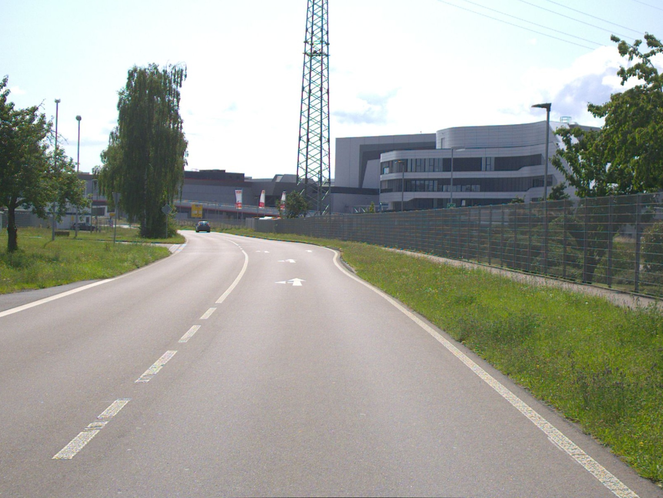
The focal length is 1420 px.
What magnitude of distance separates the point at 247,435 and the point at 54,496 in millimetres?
2614

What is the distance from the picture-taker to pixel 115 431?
34.1ft

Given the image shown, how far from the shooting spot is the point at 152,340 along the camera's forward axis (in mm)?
18394

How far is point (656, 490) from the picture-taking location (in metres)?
8.13

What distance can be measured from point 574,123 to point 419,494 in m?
30.8

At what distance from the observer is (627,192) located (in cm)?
3539

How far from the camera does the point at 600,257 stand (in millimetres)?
34746

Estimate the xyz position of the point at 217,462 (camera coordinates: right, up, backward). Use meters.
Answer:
(-0.74, -1.37, -9.20)

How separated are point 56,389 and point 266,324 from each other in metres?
8.10

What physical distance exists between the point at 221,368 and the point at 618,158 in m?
19.6

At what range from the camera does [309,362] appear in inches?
610

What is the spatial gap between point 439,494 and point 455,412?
3.44m

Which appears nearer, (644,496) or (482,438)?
(644,496)

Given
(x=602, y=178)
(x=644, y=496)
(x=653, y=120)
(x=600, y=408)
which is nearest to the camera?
(x=644, y=496)

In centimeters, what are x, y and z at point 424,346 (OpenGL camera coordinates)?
(115, -120, -1756)

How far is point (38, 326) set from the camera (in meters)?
20.7

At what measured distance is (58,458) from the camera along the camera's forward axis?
916cm

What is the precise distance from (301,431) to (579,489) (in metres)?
2.89

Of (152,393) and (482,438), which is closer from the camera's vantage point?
(482,438)

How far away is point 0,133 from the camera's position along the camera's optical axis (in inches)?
1770

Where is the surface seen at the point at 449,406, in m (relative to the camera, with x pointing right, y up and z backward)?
(1.00, -1.31, -11.95)

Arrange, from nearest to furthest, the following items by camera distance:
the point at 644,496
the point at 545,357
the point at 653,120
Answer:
the point at 644,496, the point at 545,357, the point at 653,120

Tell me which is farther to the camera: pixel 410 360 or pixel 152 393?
pixel 410 360
